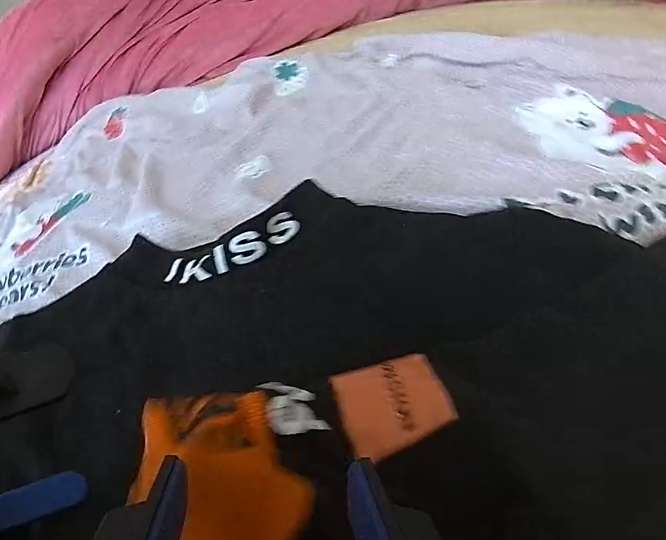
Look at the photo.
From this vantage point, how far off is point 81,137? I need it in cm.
about 65.7 centimetres
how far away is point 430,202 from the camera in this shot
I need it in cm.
about 28.3 centimetres
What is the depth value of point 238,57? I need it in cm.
about 82.9 centimetres
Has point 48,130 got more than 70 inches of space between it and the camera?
no
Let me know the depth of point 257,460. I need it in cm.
about 15.9 centimetres
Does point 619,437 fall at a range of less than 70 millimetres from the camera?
no
